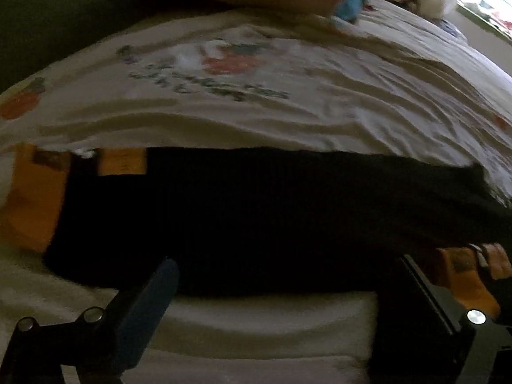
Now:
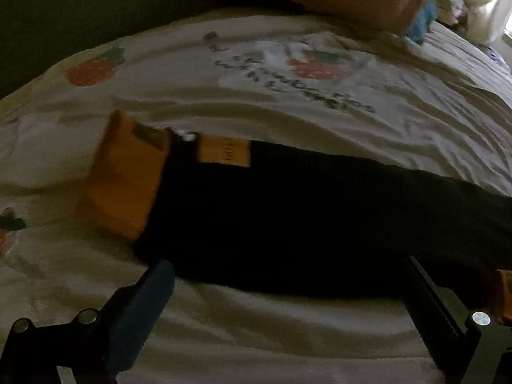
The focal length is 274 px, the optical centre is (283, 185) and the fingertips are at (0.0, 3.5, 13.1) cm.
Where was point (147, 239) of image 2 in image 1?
[57, 252]
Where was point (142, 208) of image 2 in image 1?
[49, 226]
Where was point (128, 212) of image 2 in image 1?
[37, 231]
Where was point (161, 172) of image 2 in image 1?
[64, 191]
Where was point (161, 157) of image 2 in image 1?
[62, 177]
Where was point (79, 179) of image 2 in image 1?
[2, 206]
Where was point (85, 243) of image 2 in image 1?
[12, 261]
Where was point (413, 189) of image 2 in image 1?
[327, 172]
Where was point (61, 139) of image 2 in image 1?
out of view
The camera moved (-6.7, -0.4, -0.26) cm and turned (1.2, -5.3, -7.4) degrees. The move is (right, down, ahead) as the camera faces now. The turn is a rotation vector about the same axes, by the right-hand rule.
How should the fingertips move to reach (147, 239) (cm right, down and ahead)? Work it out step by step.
Match in image 1: (57, 252)
Lens distortion: too large to triangulate
Depth: about 15.3 cm
Right of the camera: about -8.4 cm
Down from the camera: about 3.3 cm
From the fingertips = (right, down, depth) - fingertips = (-8.4, 3.3, 15.3) - (0.0, 3.5, 13.1) = (-8.4, -0.2, 2.2) cm
If I closed now, would that point be between the fingertips? no
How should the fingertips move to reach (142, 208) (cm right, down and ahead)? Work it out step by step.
Match in image 1: (49, 226)
Lens distortion: too large to triangulate
Depth: about 15.8 cm
Right of the camera: about -9.0 cm
Down from the camera: about 1.5 cm
From the fingertips = (right, down, depth) - fingertips = (-9.0, 1.5, 15.8) - (0.0, 3.5, 13.1) = (-9.0, -2.0, 2.7) cm
If I closed now, would that point be between the fingertips? no
